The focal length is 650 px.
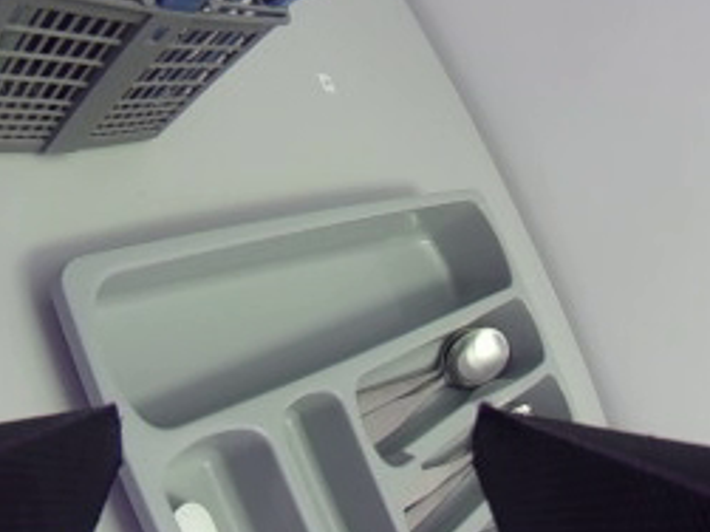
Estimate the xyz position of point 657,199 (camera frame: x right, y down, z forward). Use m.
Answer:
(0.329, -0.070, 0.642)

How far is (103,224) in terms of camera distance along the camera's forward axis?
0.31 meters

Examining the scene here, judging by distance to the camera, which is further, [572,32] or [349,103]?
[572,32]

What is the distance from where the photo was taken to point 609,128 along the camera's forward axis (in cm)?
66.0

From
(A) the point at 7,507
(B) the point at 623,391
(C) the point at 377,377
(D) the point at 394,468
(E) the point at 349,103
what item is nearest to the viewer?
(A) the point at 7,507

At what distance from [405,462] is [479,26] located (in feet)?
1.85

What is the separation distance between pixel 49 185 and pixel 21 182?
16 millimetres

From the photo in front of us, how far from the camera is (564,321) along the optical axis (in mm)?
695

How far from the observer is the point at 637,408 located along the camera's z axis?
68.7cm

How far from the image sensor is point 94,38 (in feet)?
0.74

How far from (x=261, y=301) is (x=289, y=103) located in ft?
0.59

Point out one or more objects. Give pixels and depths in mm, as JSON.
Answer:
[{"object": "organizer", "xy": [272, 312], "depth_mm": 373}, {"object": "basket", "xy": [55, 58], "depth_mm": 228}]

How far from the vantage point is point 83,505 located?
9.3 cm

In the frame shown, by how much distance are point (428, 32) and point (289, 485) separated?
2.076 feet

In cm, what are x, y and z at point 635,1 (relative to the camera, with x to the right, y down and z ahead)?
(31.0, -28.5, 61.4)

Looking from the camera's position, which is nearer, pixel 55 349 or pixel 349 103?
pixel 55 349

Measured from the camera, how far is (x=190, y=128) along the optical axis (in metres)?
0.39

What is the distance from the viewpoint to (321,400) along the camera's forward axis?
319 mm
